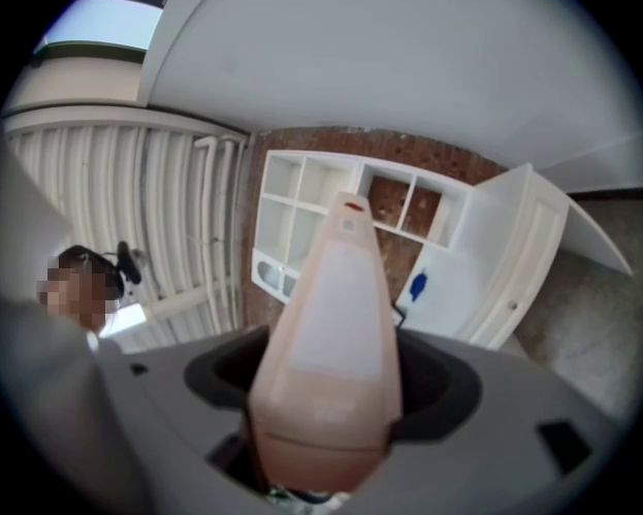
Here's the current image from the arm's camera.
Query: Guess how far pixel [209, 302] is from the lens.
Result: about 194.6cm
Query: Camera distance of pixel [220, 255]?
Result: about 149.2cm
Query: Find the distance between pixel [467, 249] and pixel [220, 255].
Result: about 190.4cm
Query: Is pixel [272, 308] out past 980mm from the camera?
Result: yes
